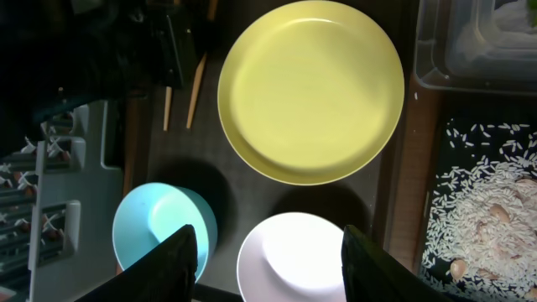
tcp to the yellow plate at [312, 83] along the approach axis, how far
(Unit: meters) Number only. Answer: 0.217
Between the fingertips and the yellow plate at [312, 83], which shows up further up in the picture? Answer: The yellow plate at [312, 83]
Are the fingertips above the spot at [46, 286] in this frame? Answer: Yep
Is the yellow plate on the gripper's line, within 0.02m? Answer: Nope
